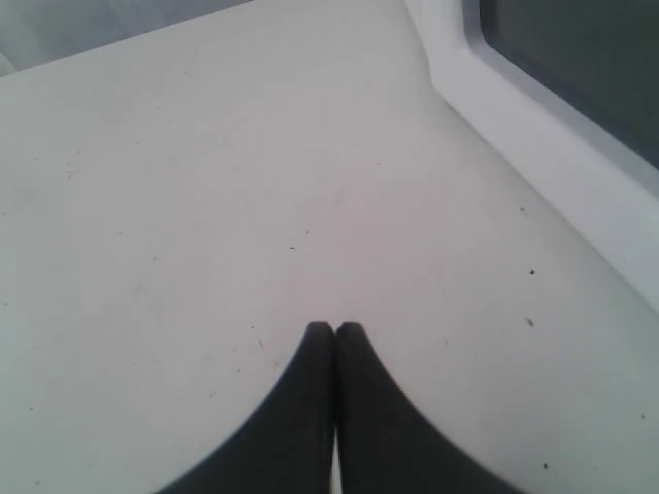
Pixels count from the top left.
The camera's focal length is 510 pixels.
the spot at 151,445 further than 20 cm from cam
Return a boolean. true
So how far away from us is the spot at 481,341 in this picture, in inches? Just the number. 10.0
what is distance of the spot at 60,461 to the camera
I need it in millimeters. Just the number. 261
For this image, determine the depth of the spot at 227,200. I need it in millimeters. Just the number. 402
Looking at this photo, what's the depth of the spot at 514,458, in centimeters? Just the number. 21.0
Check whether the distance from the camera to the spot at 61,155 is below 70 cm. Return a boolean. true
